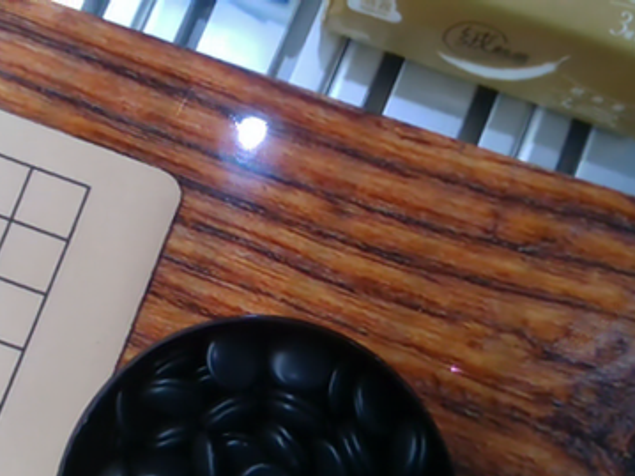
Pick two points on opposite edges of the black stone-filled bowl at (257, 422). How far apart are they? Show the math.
Actual size ≈ 11.8 cm
Edges: (73, 434), (444, 450)
Size in pixels = sqrt((444 - 73)^2 + (450 - 434)^2) = 371 px
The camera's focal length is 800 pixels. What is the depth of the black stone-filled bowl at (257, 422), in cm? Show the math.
Depth = focal length * actual size / size in pixels = 800 * 11.8 / 371 = 25.4 cm
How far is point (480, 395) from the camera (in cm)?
30.3
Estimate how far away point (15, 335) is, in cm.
30.3
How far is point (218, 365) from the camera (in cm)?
26.0
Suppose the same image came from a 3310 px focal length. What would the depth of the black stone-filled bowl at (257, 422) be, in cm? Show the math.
Depth = focal length * actual size / size in pixels = 3310 * 11.8 / 371 = 105.3 cm
